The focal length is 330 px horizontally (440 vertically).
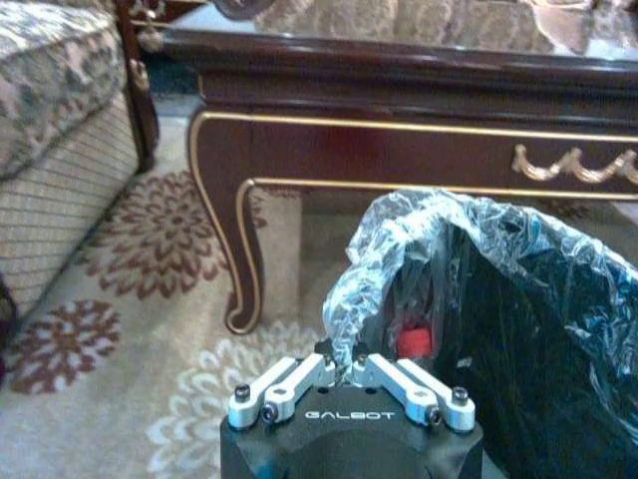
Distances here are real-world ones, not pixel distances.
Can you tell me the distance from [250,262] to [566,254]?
0.59 meters

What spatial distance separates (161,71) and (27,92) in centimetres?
119.0

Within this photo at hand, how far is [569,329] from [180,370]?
0.72m

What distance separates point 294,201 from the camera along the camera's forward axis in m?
1.22

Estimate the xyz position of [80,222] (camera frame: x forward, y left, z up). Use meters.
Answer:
(0.905, 0.687, 0.035)

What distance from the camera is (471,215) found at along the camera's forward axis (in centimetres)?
23.5

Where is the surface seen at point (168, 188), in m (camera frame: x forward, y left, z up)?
(1.222, 0.587, 0.144)

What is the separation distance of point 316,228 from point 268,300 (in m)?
0.31

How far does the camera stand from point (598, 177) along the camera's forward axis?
651mm

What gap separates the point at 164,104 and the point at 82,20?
3.075 feet

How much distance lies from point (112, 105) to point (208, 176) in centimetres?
65.0

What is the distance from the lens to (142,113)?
120.9cm

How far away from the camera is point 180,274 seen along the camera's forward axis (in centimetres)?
92.0

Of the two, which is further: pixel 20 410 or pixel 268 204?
pixel 268 204

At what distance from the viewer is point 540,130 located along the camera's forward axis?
60.4cm

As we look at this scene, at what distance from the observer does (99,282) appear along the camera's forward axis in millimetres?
876

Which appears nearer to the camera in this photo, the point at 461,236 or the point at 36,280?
the point at 461,236

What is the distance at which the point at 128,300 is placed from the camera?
84.4cm

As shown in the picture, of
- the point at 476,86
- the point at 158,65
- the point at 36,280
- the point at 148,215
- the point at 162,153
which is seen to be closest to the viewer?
the point at 476,86

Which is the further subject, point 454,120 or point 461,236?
point 454,120

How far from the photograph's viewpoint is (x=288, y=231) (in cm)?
109.0

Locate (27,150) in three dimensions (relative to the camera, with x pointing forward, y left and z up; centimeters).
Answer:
(66.6, 61.5, 13.7)

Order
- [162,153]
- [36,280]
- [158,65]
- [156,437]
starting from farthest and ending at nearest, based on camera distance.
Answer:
[158,65] → [162,153] → [36,280] → [156,437]
